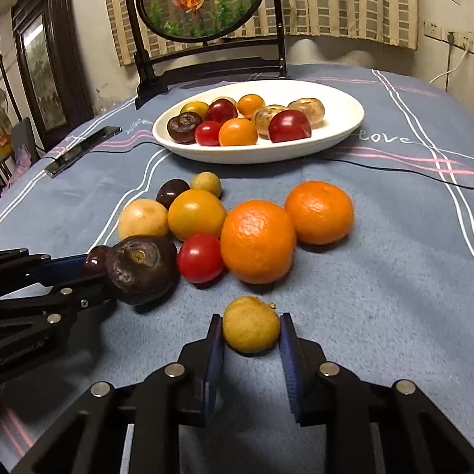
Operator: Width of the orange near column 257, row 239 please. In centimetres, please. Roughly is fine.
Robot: I'd say 4 centimetres.
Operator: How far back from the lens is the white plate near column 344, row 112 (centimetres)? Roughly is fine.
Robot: Looks like 26 centimetres.
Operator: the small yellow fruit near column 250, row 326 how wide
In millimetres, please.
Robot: I'd estimate 26 millimetres.
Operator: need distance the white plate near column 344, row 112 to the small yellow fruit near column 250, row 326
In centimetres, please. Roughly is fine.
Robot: My estimate is 28 centimetres.
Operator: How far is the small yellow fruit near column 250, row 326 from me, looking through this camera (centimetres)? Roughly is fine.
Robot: It's roughly 11 centimetres from the lens.
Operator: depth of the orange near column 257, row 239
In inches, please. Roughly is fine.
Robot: It's 5 inches away.
